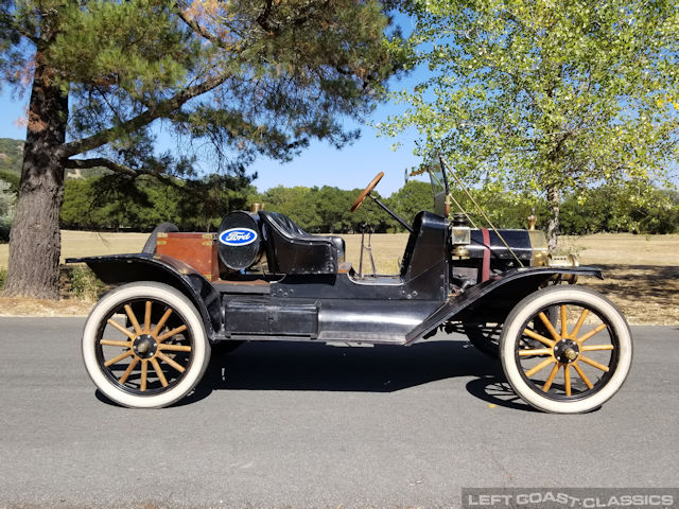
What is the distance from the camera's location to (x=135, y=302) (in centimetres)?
404

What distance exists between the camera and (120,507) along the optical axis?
239cm

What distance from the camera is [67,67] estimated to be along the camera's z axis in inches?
281

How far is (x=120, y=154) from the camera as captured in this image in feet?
31.1

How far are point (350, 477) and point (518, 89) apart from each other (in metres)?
9.02

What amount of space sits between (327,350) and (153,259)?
2199 millimetres

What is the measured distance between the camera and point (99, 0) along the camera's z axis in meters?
7.21

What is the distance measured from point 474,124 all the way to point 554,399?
739cm

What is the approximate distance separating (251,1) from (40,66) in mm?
3339

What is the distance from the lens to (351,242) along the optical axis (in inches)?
1633

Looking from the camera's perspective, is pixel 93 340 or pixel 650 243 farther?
pixel 650 243

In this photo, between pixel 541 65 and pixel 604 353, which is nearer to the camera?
pixel 604 353

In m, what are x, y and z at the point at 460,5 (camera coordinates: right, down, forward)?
(2.32, -4.76, 10.40)

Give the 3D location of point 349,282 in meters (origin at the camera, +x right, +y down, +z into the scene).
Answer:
(0.07, 0.21, 4.04)

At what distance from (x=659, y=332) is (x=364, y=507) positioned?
223 inches

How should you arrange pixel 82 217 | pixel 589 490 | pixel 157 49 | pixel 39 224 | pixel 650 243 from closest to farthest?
pixel 589 490 → pixel 157 49 → pixel 39 224 → pixel 82 217 → pixel 650 243

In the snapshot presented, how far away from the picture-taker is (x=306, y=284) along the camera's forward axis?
13.3 feet

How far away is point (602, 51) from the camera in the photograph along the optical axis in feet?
29.3

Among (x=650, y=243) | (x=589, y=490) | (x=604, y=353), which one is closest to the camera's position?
(x=589, y=490)

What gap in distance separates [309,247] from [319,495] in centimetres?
187

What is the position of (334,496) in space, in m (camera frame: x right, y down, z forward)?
(-0.02, 1.11, 2.49)

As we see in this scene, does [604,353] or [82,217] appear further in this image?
[82,217]

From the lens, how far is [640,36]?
9594mm
